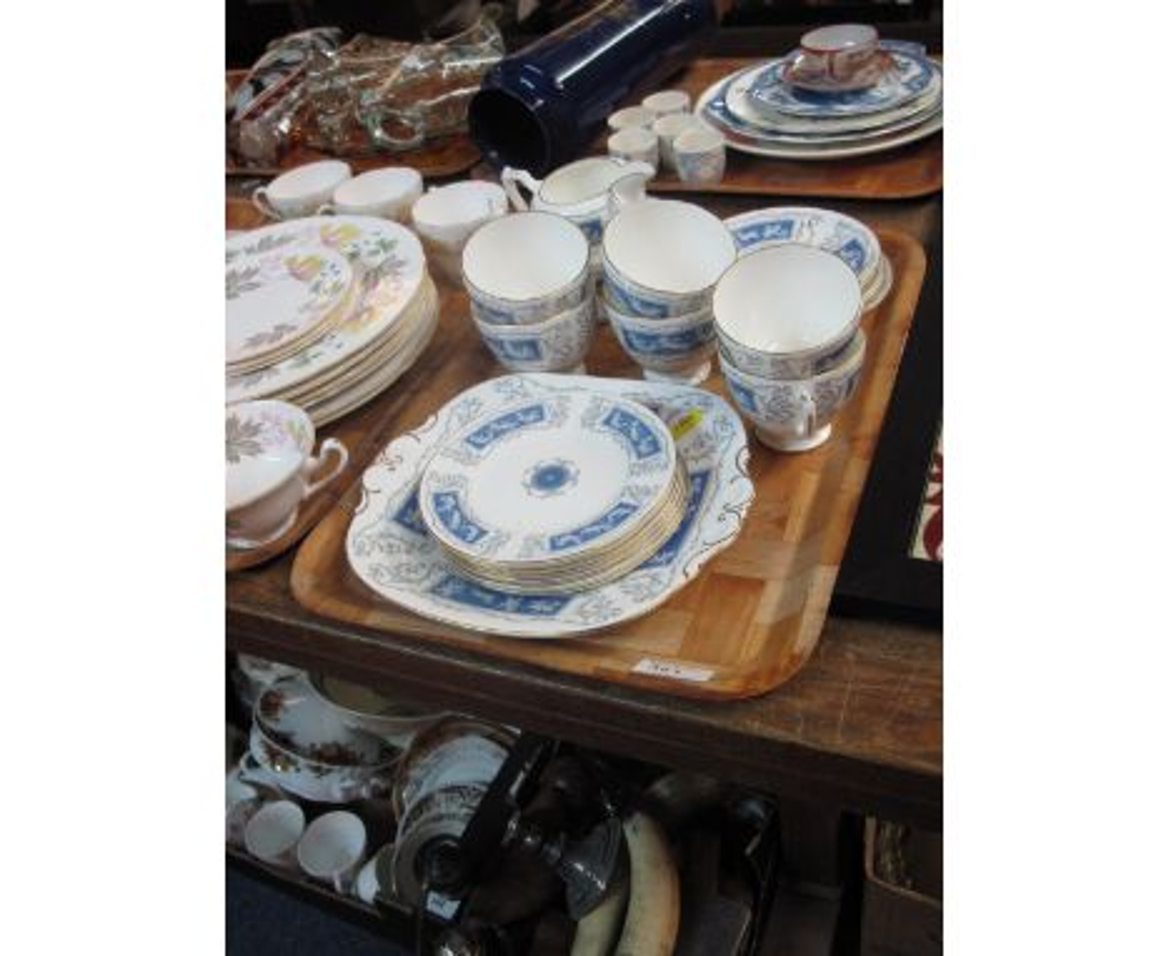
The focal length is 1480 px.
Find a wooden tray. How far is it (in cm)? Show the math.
Location: (729, 591)
Edges: (294, 591), (854, 501)
Size in pixels = √((854 - 294)² + (591 - 501)²) = 567 px
Actual size ≈ 34.0 cm
Distance from the camera = focal length × actual size / size in pixels = 1480 × 34.0 / 567 = 88.7 cm
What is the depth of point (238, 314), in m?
1.12
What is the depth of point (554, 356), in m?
1.02
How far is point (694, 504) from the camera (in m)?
0.91
